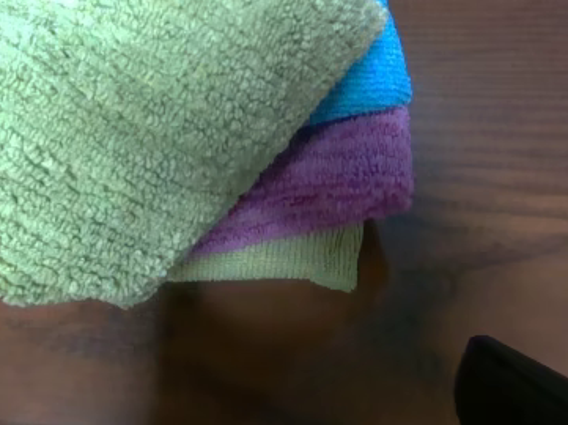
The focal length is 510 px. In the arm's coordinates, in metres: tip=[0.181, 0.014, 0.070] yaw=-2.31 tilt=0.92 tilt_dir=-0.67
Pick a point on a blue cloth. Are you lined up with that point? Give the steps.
Blue cloth: at (375, 87)
Going straight down, the gripper lands at: (230, 395)
Gap right in the picture ≈ 0.044 m
Gap up in the picture ≈ 0.077 m
Picture right, in the arm's axes = (cos(yaw), sin(yaw)) = (cos(-2.31), sin(-2.31)) = (-0.674, -0.739)
Picture up, in the arm's axes = (-sin(yaw), cos(yaw)) = (0.739, -0.674)
Move = gap right × picture right + gap up × picture up = 0.044 × (-0.674, -0.739) + 0.077 × (0.739, -0.674) = (0.027, -0.084) m
Target = tip + move = (0.181, 0.014) + (0.027, -0.084) = (0.208, -0.070) m
Length of the move = √(0.027² + (-0.084)²) = 0.088 m
Lined up (within 0.02 m)? 0.088 ≥ 0.02, so no
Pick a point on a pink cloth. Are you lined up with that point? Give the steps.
Pink cloth: at (337, 181)
Going straight down, the gripper lands at: (230, 395)
Gap right in the picture ≈ 0.034 m
Gap up in the picture ≈ 0.056 m
Picture right, in the arm's axes = (cos(yaw), sin(yaw)) = (cos(-2.31), sin(-2.31)) = (-0.674, -0.739)
Picture up, in the arm's axes = (-sin(yaw), cos(yaw)) = (0.739, -0.674)
Move = gap right × picture right + gap up × picture up = 0.034 × (-0.674, -0.739) + 0.056 × (0.739, -0.674) = (0.018, -0.063) m
Target = tip + move = (0.181, 0.014) + (0.018, -0.063) = (0.199, -0.049) m
Length of the move = √(0.018² + (-0.063)²) = 0.066 m
Lined up (within 0.02 m)? 0.066 ≥ 0.02, so no
